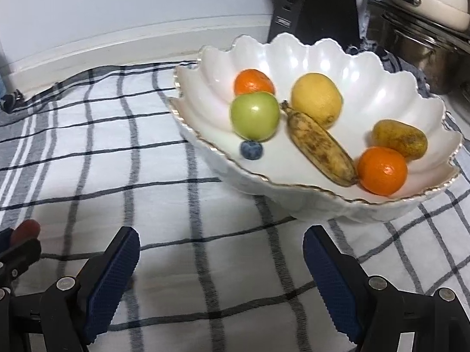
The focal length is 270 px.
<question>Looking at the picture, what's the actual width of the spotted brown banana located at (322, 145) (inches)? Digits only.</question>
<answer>1.2</answer>
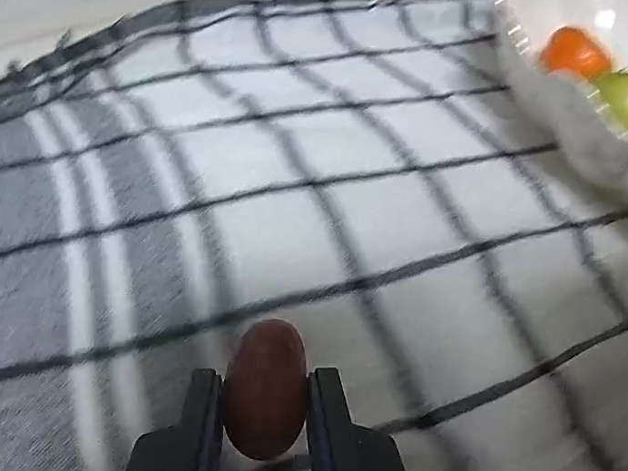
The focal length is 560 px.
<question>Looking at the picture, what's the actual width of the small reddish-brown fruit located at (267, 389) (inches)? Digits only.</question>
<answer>0.7</answer>
